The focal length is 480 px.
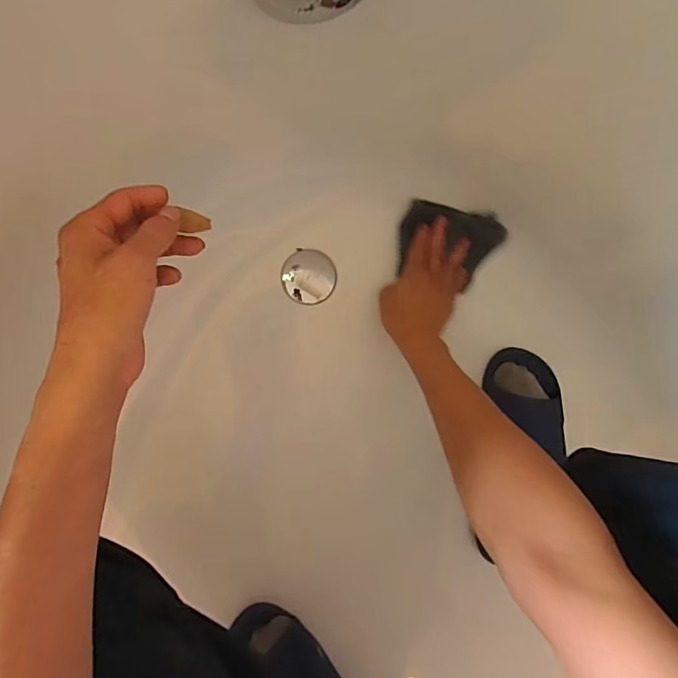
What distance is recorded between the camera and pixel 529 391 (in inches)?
24.63

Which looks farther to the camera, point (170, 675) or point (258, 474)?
point (258, 474)

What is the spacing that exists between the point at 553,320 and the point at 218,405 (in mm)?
452

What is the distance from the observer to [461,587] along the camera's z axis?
0.67 meters

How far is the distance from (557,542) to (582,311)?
1.100 feet

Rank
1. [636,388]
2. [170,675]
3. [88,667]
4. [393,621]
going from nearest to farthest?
[88,667], [170,675], [636,388], [393,621]

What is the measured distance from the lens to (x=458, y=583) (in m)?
0.67

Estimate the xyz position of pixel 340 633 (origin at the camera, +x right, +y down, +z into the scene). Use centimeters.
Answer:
(-0.1, 38.6, 66.7)

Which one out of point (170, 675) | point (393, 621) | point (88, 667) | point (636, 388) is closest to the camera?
point (88, 667)

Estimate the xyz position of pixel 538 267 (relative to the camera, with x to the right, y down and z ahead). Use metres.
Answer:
(0.245, -0.090, 0.609)

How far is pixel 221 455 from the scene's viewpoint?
657 millimetres

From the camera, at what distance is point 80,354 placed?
0.26 meters

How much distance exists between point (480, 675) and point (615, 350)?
432 mm

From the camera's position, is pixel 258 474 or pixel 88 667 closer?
pixel 88 667

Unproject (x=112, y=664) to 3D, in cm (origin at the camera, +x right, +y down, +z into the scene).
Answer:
(-15.2, 21.7, 32.8)

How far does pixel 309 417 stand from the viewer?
0.70 metres

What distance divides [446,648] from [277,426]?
0.35m

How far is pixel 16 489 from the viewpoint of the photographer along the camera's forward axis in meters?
0.25

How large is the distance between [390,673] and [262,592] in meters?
0.19

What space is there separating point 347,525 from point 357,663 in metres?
0.16

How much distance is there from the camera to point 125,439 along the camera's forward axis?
1.913ft

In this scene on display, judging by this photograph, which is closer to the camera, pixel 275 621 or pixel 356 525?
pixel 275 621

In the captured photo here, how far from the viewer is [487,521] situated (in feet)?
1.31
